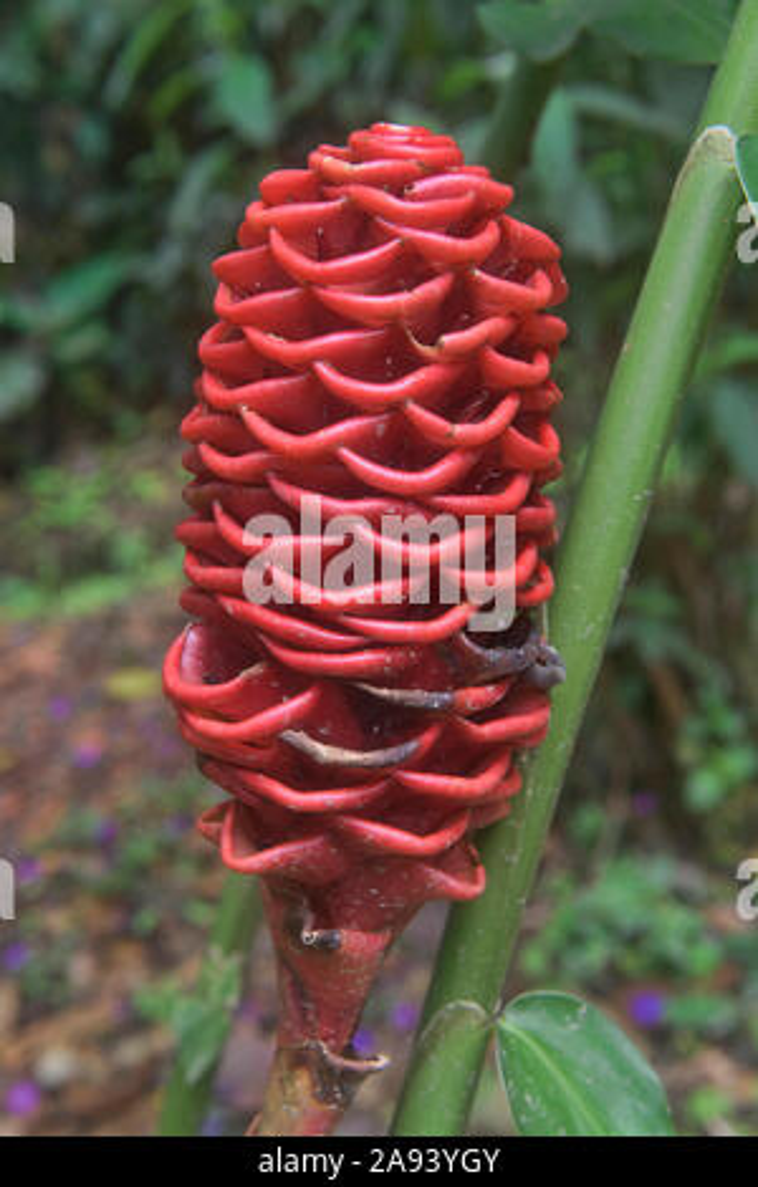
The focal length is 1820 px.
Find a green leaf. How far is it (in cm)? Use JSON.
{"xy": [574, 1072], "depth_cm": 47.1}
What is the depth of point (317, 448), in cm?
39.6
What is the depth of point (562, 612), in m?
0.446
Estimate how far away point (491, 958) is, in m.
0.456
